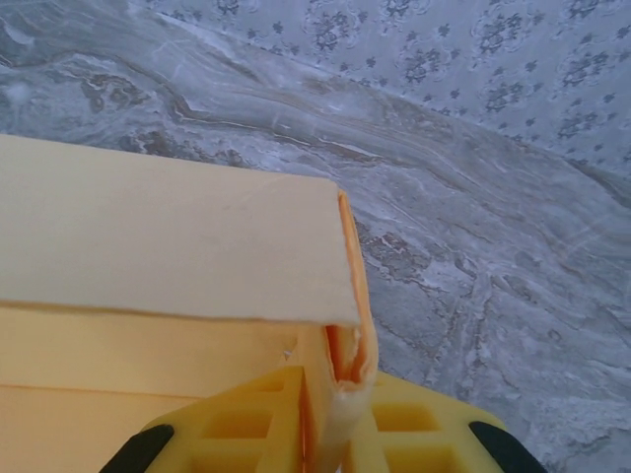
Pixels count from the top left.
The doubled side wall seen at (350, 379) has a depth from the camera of 7cm.
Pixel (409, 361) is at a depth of 30cm.
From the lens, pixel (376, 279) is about 33cm away.
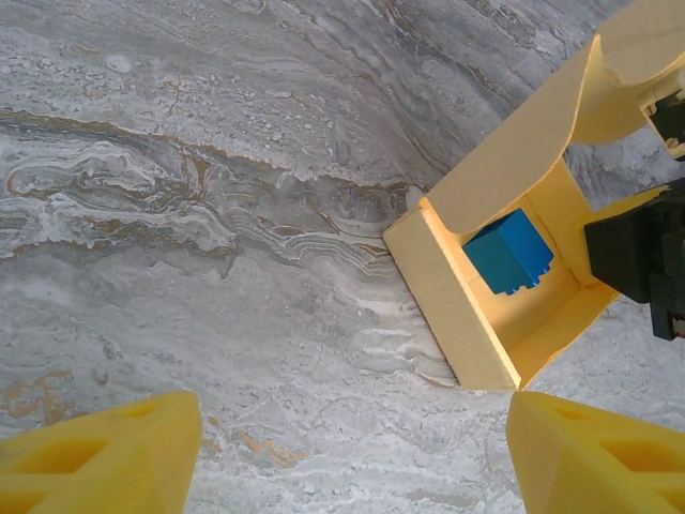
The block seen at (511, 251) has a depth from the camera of 24cm.
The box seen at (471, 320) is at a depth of 21cm.
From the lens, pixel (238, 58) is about 24cm away.
